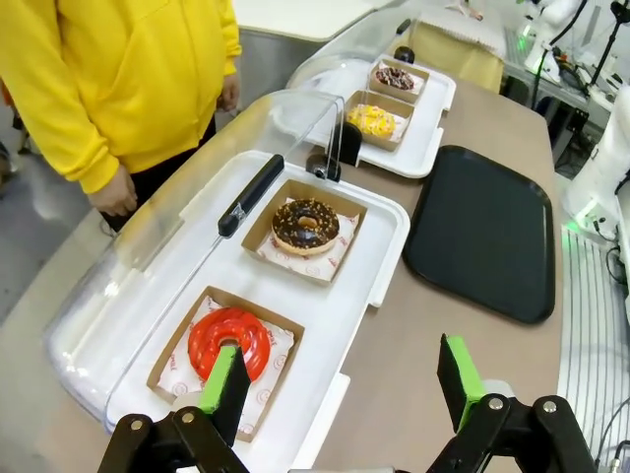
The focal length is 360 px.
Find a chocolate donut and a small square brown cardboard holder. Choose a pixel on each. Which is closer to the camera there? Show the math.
Chocolate donut: at (305, 226), depth: about 49.2 cm
Small square brown cardboard holder: at (293, 189), depth: about 54.2 cm
Comparison: 49.2 < 54.2
Closer to the camera: chocolate donut
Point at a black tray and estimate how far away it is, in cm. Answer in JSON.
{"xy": [479, 241], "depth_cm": 53.9}
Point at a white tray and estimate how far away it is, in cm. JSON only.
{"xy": [411, 160], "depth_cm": 63.2}
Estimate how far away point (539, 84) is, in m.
1.249
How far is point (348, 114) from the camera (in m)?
0.662
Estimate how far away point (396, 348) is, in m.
0.426
